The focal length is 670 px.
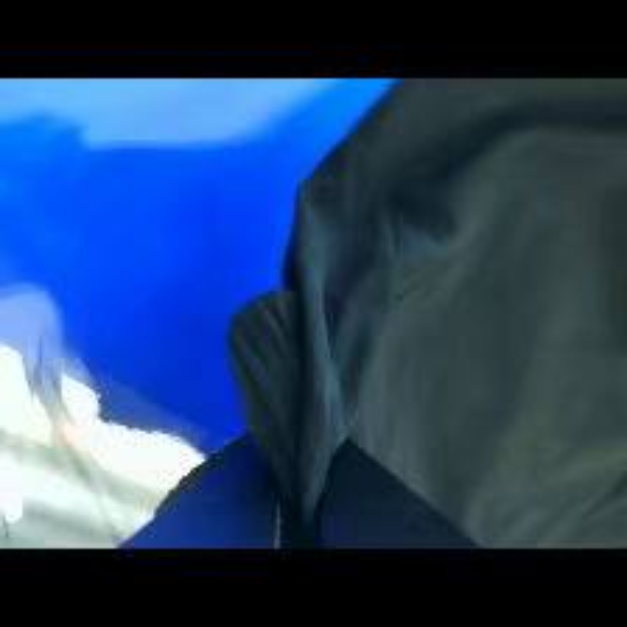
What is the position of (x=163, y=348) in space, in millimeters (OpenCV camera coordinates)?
(-41, 8, 213)

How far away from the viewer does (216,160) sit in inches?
7.66

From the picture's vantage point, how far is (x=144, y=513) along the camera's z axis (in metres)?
0.239

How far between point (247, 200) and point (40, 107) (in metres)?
0.065

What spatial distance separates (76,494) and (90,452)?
0.054 feet

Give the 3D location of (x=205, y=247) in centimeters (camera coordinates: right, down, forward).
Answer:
(-2.6, -2.3, 20.5)

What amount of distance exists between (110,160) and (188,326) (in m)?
0.058

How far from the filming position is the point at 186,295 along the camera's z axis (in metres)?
0.208

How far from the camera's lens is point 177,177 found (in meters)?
0.190

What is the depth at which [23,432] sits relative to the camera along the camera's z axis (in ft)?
0.656

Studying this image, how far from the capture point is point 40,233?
177 millimetres

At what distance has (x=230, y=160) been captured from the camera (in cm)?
19.7

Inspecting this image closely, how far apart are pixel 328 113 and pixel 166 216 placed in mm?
59

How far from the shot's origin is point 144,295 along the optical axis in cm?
20.1

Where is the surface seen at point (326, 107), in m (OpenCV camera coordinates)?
(0.010, -0.066, 0.203)

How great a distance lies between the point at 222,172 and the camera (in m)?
0.197

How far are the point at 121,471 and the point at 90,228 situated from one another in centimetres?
8.7

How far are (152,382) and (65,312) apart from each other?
1.53 inches
